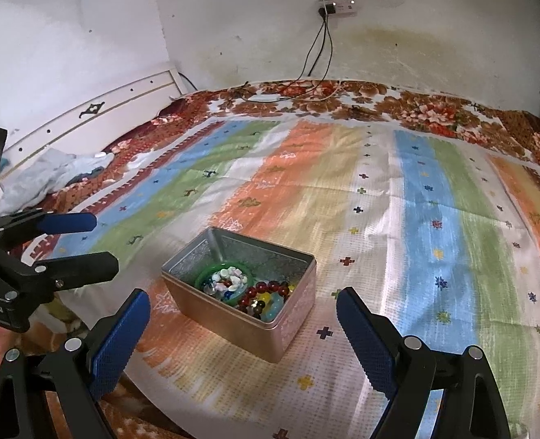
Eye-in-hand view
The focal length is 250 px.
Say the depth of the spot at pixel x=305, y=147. The spot at pixel x=305, y=147 has a depth from the camera of 0.630 meters.
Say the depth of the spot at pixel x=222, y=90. The spot at pixel x=222, y=90 has a depth from the camera of 1.186 meters.
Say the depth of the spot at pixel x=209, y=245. The spot at pixel x=209, y=245 has a depth from the camera of 0.309 meters.
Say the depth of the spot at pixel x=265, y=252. The spot at pixel x=265, y=252 has a depth from the camera of 0.278 meters.
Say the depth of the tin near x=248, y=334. The tin near x=248, y=334 has a depth from the camera of 0.203 meters.
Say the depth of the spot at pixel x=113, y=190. The spot at pixel x=113, y=190 has a depth from the camera of 0.571 meters.
